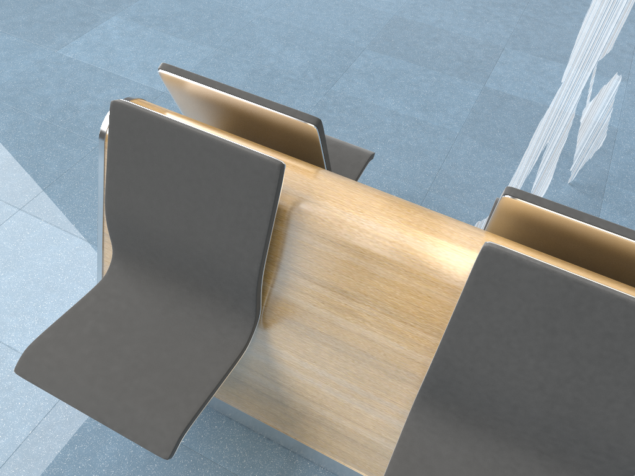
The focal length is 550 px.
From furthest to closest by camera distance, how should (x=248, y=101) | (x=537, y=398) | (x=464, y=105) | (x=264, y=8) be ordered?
(x=264, y=8), (x=464, y=105), (x=248, y=101), (x=537, y=398)

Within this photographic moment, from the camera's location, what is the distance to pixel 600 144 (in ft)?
8.32

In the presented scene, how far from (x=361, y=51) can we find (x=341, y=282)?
2273mm

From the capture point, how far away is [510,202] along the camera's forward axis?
4.15 feet

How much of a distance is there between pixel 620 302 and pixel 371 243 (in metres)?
0.53

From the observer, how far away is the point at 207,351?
150 cm

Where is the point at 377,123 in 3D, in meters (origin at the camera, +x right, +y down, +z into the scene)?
(0.31, -0.59, 2.84)

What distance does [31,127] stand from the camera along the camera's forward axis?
2648 millimetres

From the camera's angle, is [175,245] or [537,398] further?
[175,245]

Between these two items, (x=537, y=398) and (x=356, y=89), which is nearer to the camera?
(x=537, y=398)

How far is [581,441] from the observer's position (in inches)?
48.1

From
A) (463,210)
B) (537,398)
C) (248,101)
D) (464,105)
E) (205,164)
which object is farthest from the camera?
(464,105)

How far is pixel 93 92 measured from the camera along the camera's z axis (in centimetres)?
286

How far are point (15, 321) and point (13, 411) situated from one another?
0.35m

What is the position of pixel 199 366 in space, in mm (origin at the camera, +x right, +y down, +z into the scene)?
(-314, 342, 1463)

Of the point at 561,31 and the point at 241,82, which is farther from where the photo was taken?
the point at 561,31

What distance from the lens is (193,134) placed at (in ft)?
4.32

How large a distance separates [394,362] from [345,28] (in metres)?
2.61

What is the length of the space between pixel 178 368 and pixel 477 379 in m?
0.76

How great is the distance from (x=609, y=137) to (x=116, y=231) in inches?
99.9

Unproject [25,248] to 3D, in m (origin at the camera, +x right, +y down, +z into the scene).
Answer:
(-1.15, 0.04, 2.17)

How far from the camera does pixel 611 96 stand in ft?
7.29

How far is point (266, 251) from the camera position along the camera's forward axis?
1.38 meters
